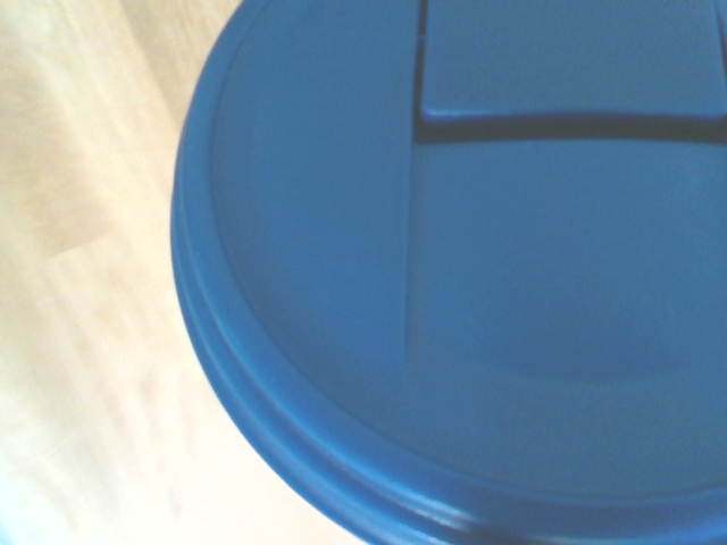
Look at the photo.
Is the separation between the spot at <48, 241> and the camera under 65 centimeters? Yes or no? Yes.
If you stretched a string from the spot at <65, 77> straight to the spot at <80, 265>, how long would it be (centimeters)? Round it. Approx. 11 centimeters.
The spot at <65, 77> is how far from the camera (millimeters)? Approx. 400 millimeters.
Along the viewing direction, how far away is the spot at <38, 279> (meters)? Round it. Approx. 0.42 meters.
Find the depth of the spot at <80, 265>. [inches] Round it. Approx. 17 inches.
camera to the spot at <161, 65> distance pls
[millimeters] Approx. 407 millimeters.
